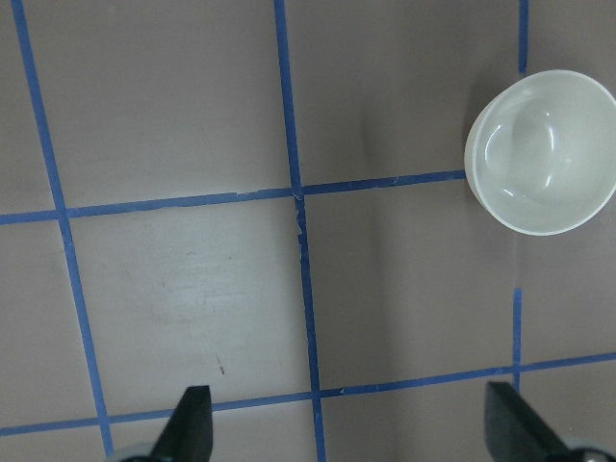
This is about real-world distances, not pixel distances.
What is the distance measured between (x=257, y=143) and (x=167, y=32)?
13.3cm

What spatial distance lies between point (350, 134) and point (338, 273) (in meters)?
0.150

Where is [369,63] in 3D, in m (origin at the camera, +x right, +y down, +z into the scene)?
(0.058, -0.169, 0.445)

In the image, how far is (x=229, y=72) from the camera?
437 millimetres

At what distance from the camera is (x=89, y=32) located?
0.419m

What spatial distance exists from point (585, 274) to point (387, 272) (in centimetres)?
23.5

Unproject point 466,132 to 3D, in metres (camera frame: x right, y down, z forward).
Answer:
(0.164, -0.106, 0.470)

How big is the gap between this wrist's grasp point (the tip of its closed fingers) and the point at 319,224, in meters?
0.323

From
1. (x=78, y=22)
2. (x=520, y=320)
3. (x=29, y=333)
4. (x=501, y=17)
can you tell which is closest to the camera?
(x=78, y=22)

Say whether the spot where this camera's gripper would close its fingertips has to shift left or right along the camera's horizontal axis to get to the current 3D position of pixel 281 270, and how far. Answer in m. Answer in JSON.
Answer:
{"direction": "left", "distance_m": 0.044}

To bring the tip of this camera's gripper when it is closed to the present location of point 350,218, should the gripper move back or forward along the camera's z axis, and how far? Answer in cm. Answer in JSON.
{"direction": "forward", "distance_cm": 31.8}

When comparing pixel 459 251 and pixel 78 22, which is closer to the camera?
pixel 78 22

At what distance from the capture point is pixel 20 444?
50.3 cm

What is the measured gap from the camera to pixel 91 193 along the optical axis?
0.451 meters

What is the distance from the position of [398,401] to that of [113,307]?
343 millimetres

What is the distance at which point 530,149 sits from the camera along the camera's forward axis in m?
0.473

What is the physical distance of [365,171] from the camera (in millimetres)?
469

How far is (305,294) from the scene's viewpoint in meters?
0.493

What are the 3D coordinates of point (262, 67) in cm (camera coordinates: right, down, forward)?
(-4.7, -16.2, 43.8)

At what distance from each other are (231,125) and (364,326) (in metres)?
0.263

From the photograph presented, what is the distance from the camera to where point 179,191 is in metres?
0.457

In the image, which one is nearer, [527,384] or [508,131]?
[508,131]

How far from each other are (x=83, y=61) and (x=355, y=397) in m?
0.458

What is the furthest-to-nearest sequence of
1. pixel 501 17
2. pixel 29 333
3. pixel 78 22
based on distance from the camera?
pixel 29 333 → pixel 501 17 → pixel 78 22

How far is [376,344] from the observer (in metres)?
0.513

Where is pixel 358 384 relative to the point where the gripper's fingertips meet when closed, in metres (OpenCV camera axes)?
(0.044, 0.120, 0.362)

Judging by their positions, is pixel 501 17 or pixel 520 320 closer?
pixel 501 17
